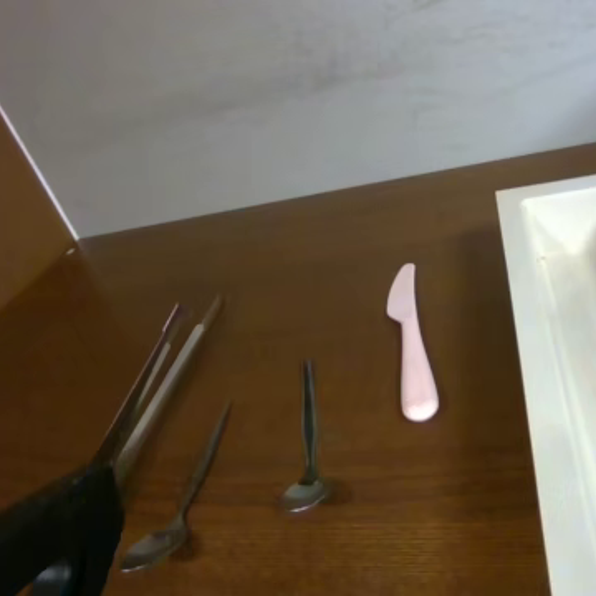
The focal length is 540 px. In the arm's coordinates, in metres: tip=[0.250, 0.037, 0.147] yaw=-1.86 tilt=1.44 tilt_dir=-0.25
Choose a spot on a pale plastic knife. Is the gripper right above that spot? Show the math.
Pale plastic knife: at (419, 399)
Going straight down, the gripper lands: below the picture
Error right in the picture: about -0.012 m
Error up in the picture: about 0.170 m
Picture right, in the arm's axes = (cos(yaw), sin(yaw)) = (cos(-1.86), sin(-1.86)) = (-0.285, -0.958)
Picture up, in the arm's axes = (-sin(yaw), cos(yaw)) = (0.958, -0.285)
Move = error right * picture right + error up * picture up = -0.012 * (-0.285, -0.958) + 0.170 * (0.958, -0.285) = (0.166, -0.037) m
New position = tip + move = (0.250, 0.037) + (0.166, -0.037) = (0.416, 0.000) m
Length of the move = sqrt(0.166^2 + (-0.037)^2) = 0.170 m
Lined up (within 0.02 m)? 0.170 >= 0.02, so no
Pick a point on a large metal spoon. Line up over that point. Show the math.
Large metal spoon: at (163, 543)
Going straight down, the gripper lands: below the picture
Error right in the picture: about -0.154 m
Error up in the picture: about 0.100 m
Picture right, in the arm's axes = (cos(yaw), sin(yaw)) = (cos(-1.86), sin(-1.86)) = (-0.285, -0.958)
Picture up, in the arm's axes = (-sin(yaw), cos(yaw)) = (0.958, -0.285)
Move = error right * picture right + error up * picture up = -0.154 * (-0.285, -0.958) + 0.100 * (0.958, -0.285) = (0.140, 0.119) m
New position = tip + move = (0.250, 0.037) + (0.140, 0.119) = (0.390, 0.156) m
Length of the move = sqrt(0.140^2 + 0.119^2) = 0.184 m
Lined up to begin with (within 0.02 m)? 0.184 >= 0.02, so no
